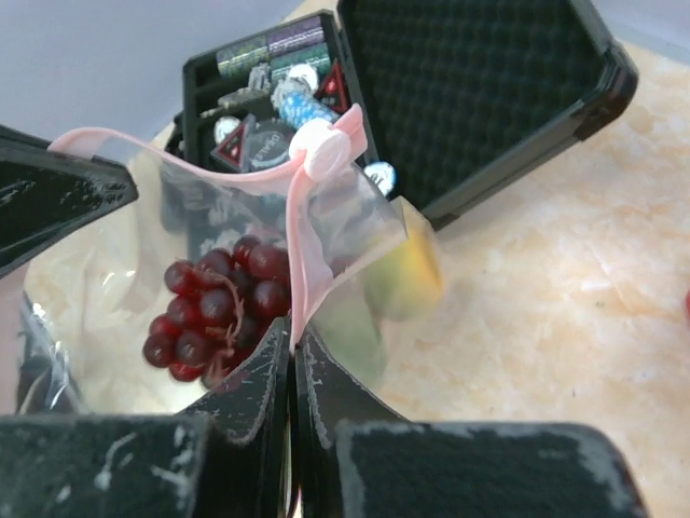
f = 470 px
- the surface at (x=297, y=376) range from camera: 99 mm
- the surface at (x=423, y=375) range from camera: 438 mm
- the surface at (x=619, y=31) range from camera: 546 mm
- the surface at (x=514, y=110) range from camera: 383 mm
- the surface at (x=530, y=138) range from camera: 345 mm
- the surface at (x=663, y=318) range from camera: 417 mm
